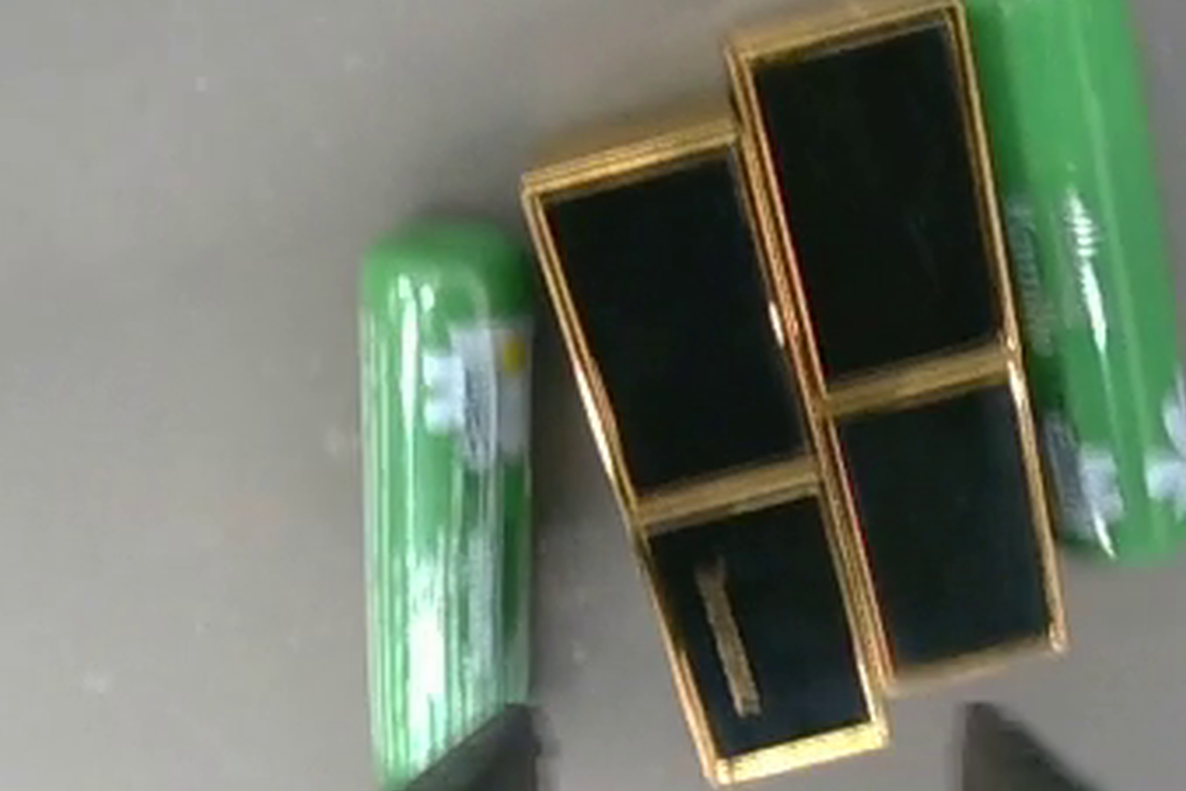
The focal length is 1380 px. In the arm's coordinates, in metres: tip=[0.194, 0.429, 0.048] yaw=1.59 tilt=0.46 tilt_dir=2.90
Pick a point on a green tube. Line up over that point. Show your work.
Green tube: pixel (1051, 15)
Spot straight below the gripper: (738, 672)
Offset right in the image ≈ 0.031 m
Offset up in the image ≈ 0.071 m
Image right, in the arm's axes = (cos(yaw), sin(yaw)) = (cos(1.59), sin(1.59)) = (-0.019, 1.000)
Image up, in the arm's axes = (-sin(yaw), cos(yaw)) = (-1.000, -0.019)
Move = offset right × image right + offset up × image up = 0.031 × (-0.019, 1.000) + 0.071 × (-1.000, -0.019) = (-0.072, 0.030) m
New position = tip + move = (0.194, 0.429) + (-0.072, 0.030) = (0.122, 0.459) m
Distance to move = √((-0.072)² + 0.030²) = 0.078 m
Lined up already (within 0.02 m)? 0.078 ≥ 0.02, so no
